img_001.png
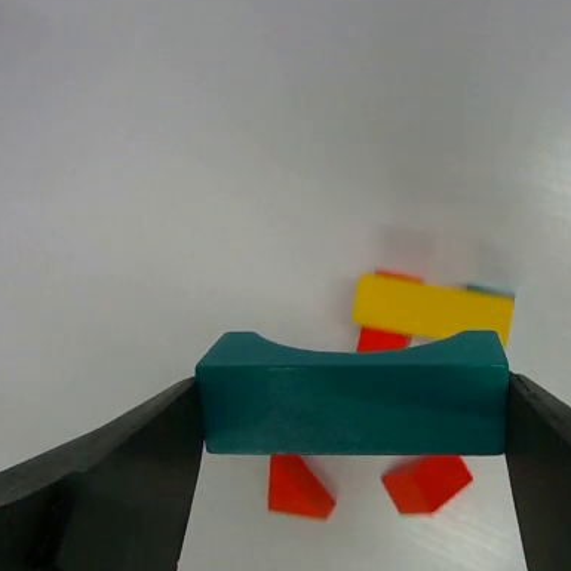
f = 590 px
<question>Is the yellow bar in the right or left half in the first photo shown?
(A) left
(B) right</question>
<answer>(B)</answer>
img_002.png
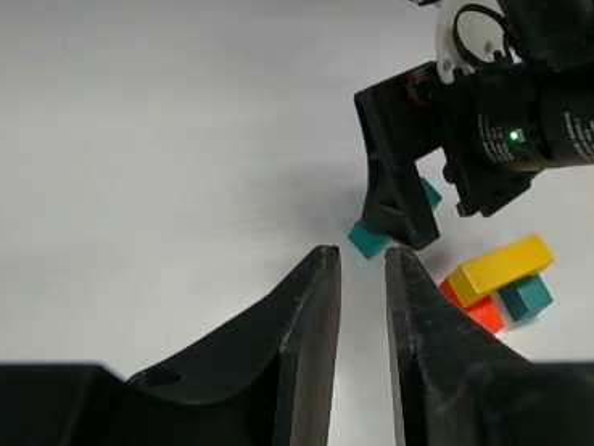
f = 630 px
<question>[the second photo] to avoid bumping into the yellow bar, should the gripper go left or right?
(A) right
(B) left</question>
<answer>(B)</answer>
